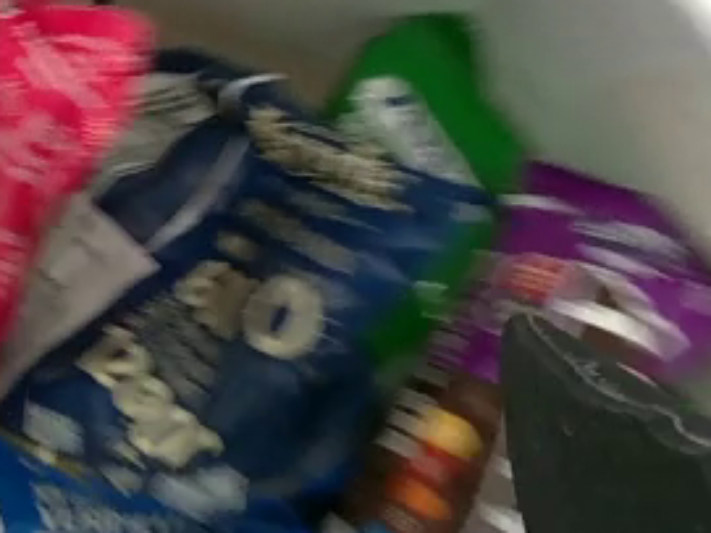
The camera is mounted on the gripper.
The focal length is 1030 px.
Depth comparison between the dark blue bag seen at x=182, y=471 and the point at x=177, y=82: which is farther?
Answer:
the point at x=177, y=82
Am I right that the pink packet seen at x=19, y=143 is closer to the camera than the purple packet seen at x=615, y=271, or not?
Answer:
yes
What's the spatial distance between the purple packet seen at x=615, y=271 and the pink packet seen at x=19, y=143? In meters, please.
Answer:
about 0.118 m
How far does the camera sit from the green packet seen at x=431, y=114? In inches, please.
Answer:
about 9.4 in
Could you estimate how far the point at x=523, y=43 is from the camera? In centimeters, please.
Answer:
about 23.2 cm
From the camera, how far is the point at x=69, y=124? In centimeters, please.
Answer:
about 17.5 cm
